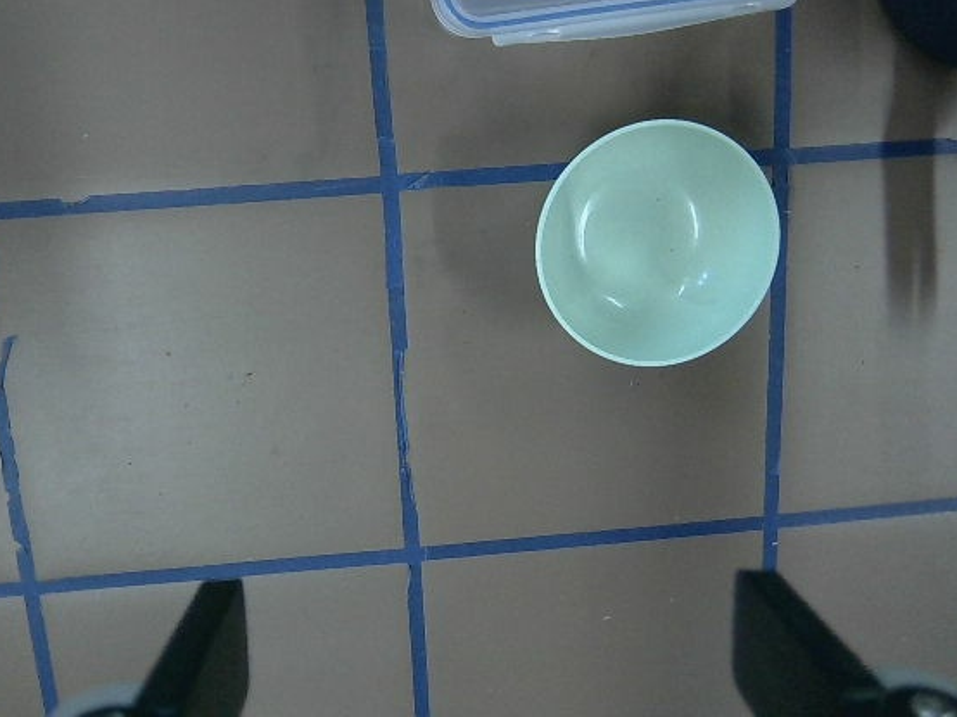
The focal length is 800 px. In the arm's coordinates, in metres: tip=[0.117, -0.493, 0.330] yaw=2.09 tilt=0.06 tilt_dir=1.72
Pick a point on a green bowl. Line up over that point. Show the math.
Green bowl: pixel (657, 232)
Going straight down, the gripper lands at: (415, 324)
Offset right in the image ≈ 0.148 m
Offset up in the image ≈ 0.054 m
Image right, in the arm's axes = (cos(yaw), sin(yaw)) = (cos(2.09), sin(2.09)) = (-0.496, 0.868)
Image up, in the arm's axes = (-sin(yaw), cos(yaw)) = (-0.868, -0.496)
Move = offset right * image right + offset up * image up = 0.148 * (-0.496, 0.868) + 0.054 * (-0.868, -0.496) = (-0.120, 0.102) m
New position = tip + move = (0.117, -0.493) + (-0.120, 0.102) = (-0.003, -0.391) m
Distance to move = sqrt((-0.120)^2 + 0.102^2) = 0.157 m
Lined up already (within 0.02 m)? 0.157 >= 0.02, so no
